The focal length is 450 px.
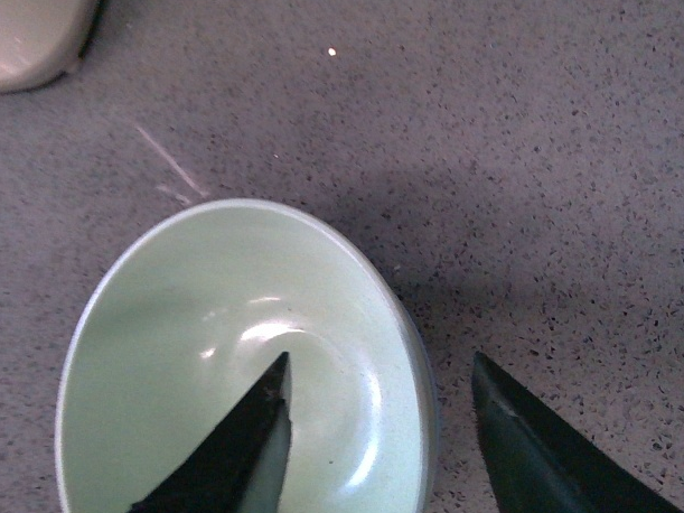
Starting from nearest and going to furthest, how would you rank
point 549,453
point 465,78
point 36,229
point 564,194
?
1. point 549,453
2. point 564,194
3. point 465,78
4. point 36,229

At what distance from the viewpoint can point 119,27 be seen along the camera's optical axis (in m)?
0.292

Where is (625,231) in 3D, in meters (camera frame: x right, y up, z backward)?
(0.120, 0.011, -0.188)

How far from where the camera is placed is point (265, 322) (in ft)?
0.666

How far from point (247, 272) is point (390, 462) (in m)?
0.093

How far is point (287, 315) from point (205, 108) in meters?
0.137

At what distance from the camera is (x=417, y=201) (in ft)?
0.699

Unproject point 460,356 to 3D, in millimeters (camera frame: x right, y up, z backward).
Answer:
(51, -43, -190)

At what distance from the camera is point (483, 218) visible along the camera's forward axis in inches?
8.02

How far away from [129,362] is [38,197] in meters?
0.159

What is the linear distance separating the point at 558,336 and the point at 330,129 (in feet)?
0.481

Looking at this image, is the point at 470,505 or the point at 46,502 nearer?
the point at 470,505

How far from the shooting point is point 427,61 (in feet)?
0.763

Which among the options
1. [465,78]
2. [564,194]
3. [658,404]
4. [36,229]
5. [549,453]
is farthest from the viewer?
[36,229]

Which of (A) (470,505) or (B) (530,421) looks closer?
(B) (530,421)

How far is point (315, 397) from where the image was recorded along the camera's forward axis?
0.644ft

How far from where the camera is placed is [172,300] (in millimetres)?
177

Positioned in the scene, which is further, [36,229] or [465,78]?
[36,229]

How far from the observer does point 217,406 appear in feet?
0.653

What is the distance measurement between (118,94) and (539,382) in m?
0.284

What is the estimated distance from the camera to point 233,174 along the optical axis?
0.241m

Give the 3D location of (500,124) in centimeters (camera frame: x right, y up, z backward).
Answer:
(7.6, 6.3, -21.4)

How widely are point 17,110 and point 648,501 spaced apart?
36.8 centimetres
